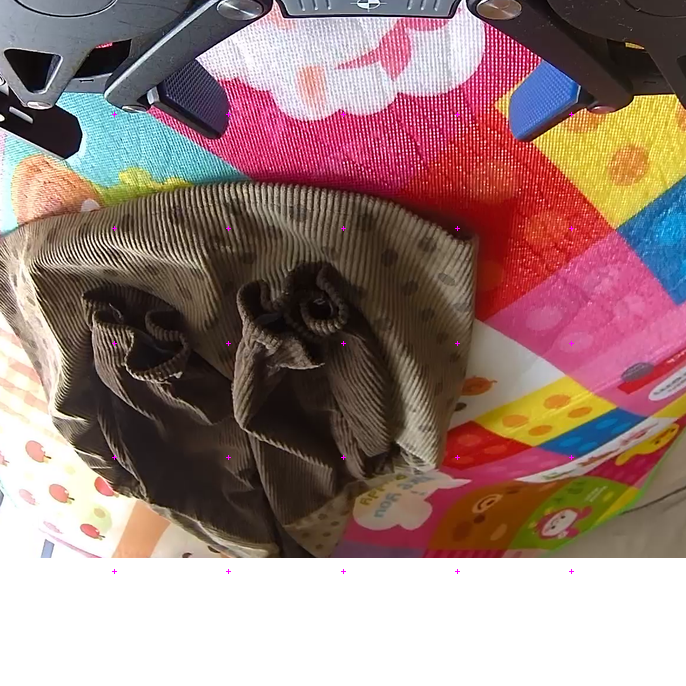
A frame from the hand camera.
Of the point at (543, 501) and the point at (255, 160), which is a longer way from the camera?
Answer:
the point at (543, 501)
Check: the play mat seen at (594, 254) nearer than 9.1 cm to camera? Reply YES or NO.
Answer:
NO
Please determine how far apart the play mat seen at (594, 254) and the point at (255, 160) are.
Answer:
19.2 cm
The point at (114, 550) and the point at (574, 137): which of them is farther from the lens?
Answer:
the point at (114, 550)
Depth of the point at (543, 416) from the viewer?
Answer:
34.4 cm
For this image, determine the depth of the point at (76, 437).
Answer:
32.0 cm
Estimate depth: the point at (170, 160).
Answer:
20.3 cm
